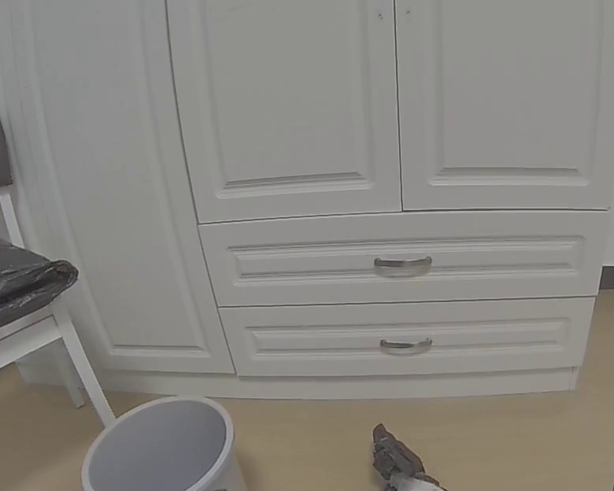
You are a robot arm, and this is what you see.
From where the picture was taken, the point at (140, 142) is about 796 millimeters away.
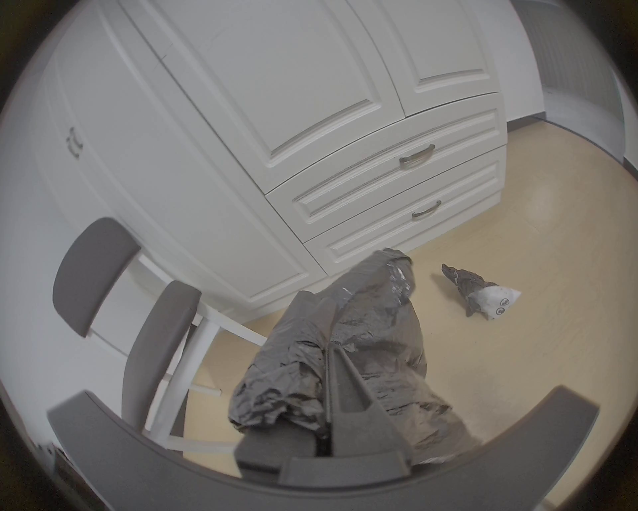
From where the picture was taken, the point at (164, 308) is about 335 millimeters away.
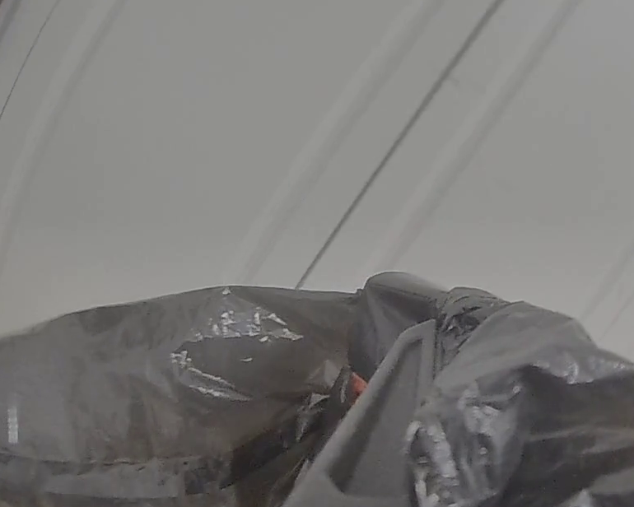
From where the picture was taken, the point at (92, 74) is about 428 millimeters away.
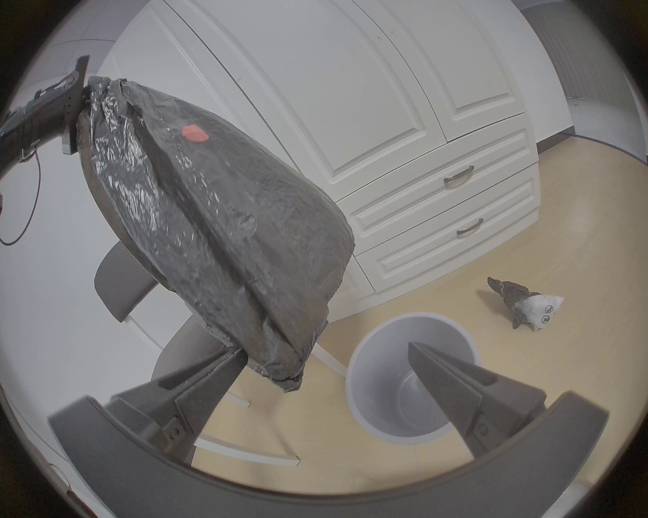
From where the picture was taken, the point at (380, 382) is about 344 millimeters away.
